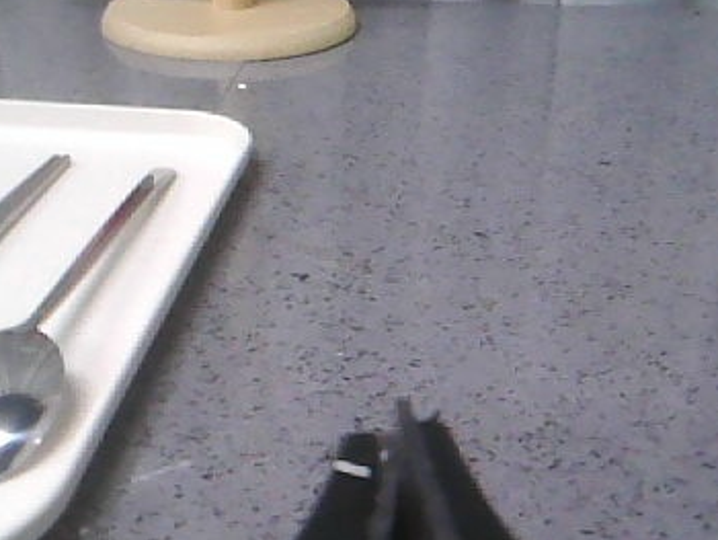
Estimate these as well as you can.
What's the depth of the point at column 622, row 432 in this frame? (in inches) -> Roughly 10.2 inches
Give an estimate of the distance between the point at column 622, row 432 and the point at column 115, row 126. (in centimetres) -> Roughly 26.2 centimetres
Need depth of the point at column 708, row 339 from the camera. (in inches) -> Roughly 11.7 inches
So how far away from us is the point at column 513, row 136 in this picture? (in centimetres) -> Roughly 44.5 centimetres
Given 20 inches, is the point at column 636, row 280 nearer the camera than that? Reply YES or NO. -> YES
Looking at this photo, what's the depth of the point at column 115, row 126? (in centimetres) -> Roughly 43.0 centimetres
